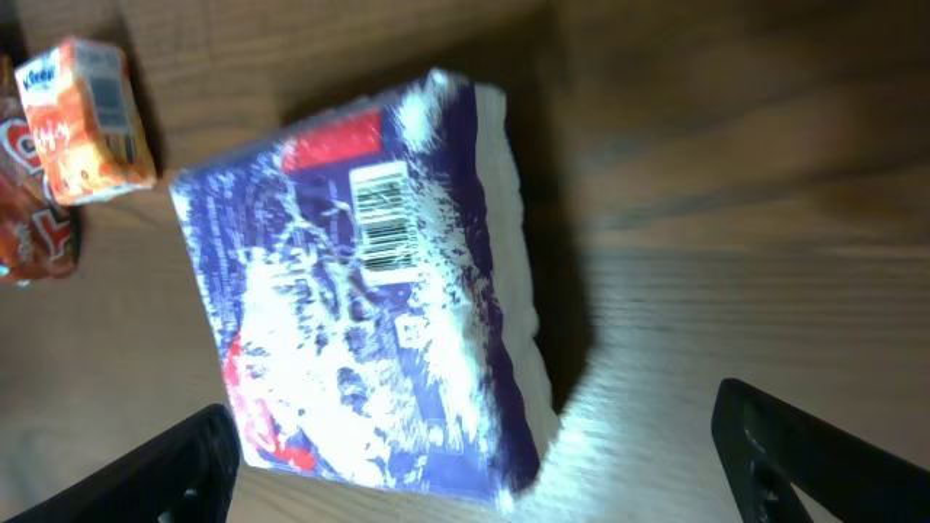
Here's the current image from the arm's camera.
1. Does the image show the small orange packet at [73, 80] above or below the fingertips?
above
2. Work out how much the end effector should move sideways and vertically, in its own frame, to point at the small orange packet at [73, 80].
left by 19.1 cm, up by 5.6 cm
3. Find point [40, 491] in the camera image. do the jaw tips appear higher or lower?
higher
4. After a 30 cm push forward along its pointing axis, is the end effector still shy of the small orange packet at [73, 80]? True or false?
false
